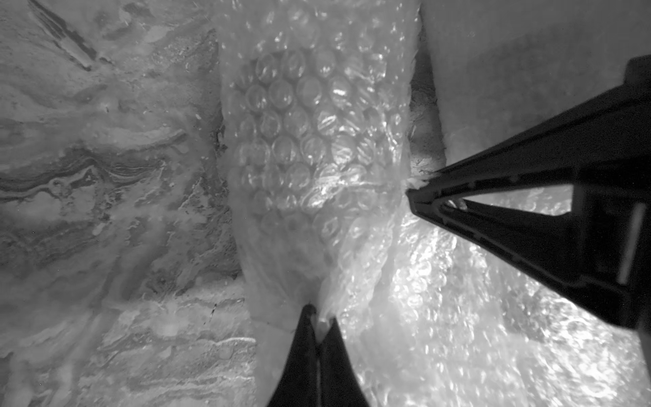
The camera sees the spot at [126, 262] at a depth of 14cm.
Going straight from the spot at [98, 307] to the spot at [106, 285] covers 1cm.
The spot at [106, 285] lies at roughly 13cm from the camera.
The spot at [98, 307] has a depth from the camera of 13cm.
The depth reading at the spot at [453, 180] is 10cm.
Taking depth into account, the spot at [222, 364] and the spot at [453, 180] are 17cm apart.
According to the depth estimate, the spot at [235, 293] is 15cm from the camera.
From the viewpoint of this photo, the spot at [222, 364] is 15cm away.
